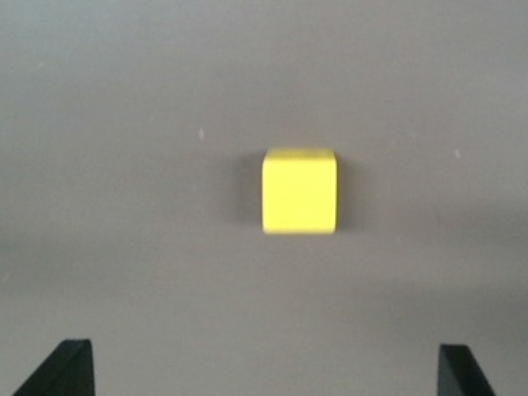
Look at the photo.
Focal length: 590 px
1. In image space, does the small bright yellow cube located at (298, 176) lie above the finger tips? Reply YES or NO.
YES
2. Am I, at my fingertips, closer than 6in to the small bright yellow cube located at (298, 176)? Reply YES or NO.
NO
